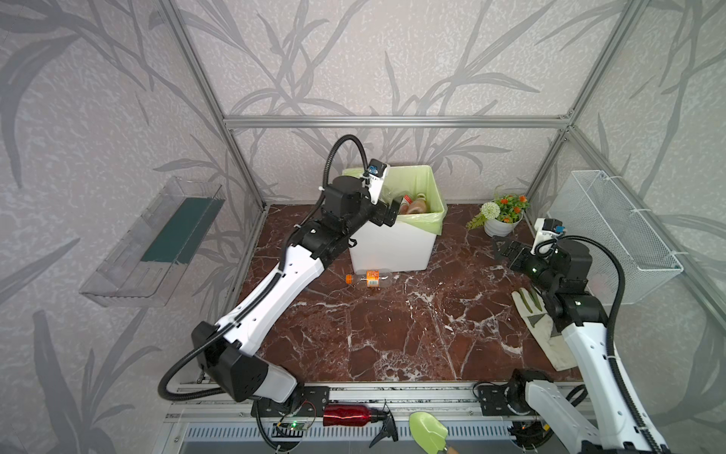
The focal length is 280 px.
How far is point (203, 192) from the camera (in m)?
0.896
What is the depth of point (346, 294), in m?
0.958
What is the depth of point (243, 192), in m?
1.148
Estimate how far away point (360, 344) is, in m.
0.854
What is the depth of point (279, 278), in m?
0.458
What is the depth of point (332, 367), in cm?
80.9
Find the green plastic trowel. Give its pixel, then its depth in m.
(422, 424), 0.715 m
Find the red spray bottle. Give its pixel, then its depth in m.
(334, 414), 0.689 m
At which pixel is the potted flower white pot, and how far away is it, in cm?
(492, 215), 100.2 cm
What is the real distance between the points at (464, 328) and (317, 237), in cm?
61.7
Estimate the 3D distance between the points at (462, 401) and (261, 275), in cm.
76.7
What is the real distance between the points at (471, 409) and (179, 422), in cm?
76.6
